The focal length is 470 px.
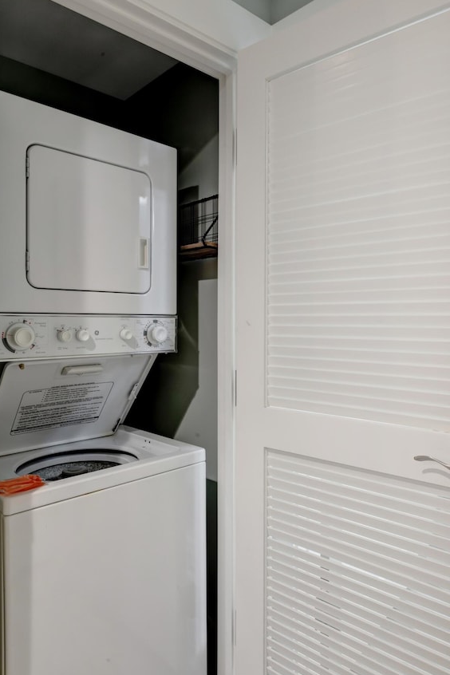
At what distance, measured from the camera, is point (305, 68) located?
55.5 inches

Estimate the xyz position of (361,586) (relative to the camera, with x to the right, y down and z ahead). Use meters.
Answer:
(0.38, 0.69, 1.32)

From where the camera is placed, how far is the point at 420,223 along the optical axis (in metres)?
1.18

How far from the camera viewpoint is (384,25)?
1207 millimetres

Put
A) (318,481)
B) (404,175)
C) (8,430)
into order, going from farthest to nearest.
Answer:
(8,430) > (318,481) > (404,175)

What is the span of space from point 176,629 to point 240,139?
171 cm

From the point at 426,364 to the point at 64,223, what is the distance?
118 cm

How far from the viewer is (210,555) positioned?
6.30ft

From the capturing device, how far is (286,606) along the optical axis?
1511 millimetres

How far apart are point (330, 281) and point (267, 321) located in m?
0.27

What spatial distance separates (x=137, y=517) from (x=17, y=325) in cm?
71

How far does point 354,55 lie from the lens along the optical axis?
1287mm

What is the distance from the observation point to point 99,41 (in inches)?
75.2

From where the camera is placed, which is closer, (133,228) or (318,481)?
(318,481)

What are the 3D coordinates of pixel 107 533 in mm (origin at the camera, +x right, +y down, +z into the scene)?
(-357, 594, 1444)

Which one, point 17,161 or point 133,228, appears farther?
point 133,228

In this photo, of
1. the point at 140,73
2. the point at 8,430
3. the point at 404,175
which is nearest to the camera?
the point at 404,175

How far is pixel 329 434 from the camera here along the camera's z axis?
1379mm

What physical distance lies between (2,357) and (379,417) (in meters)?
1.10

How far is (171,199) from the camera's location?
1.84 meters

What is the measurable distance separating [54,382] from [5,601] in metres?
0.68

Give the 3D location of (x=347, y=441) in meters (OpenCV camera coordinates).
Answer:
(0.35, 0.30, 1.34)

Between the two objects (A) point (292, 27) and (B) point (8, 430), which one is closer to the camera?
(A) point (292, 27)
